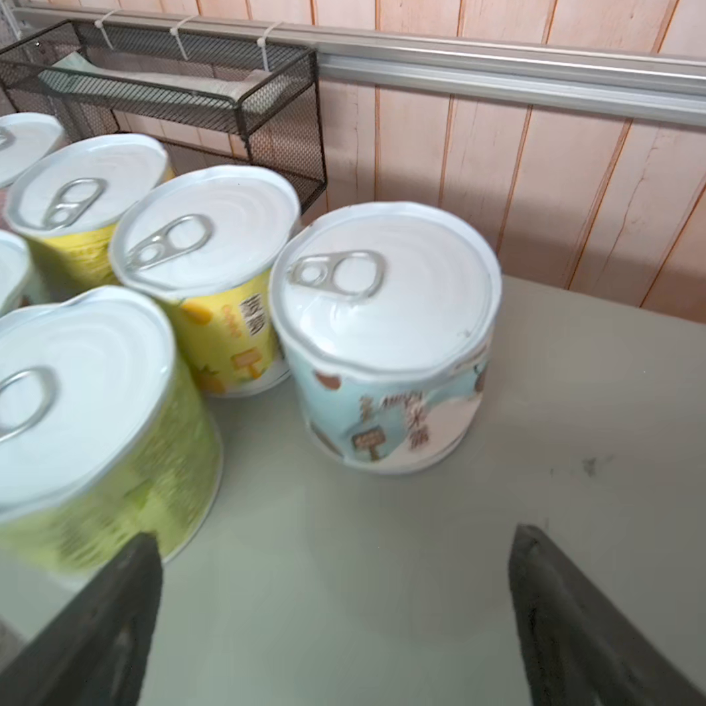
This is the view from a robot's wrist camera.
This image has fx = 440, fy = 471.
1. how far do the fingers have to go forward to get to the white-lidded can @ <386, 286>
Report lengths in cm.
Close to 7 cm.
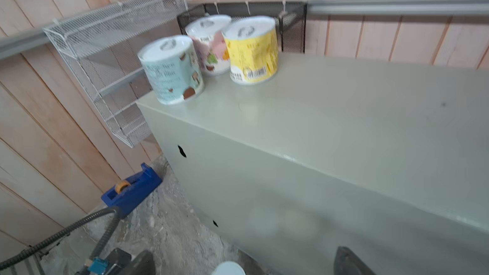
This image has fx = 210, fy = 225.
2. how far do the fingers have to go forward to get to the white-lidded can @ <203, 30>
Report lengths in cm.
Close to 30 cm.
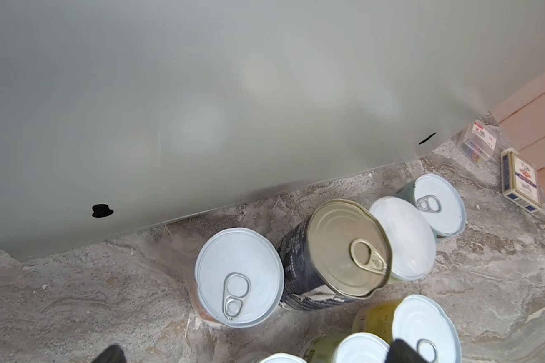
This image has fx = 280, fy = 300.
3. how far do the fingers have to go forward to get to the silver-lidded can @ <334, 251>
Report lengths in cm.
Close to 11 cm.
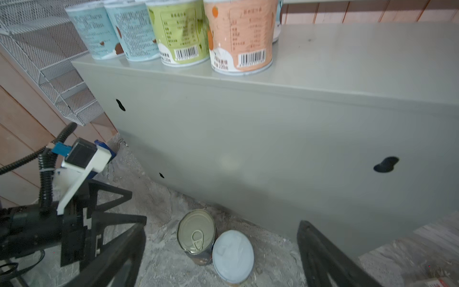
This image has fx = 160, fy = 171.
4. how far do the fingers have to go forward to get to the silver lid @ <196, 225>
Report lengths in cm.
Close to 15 cm.
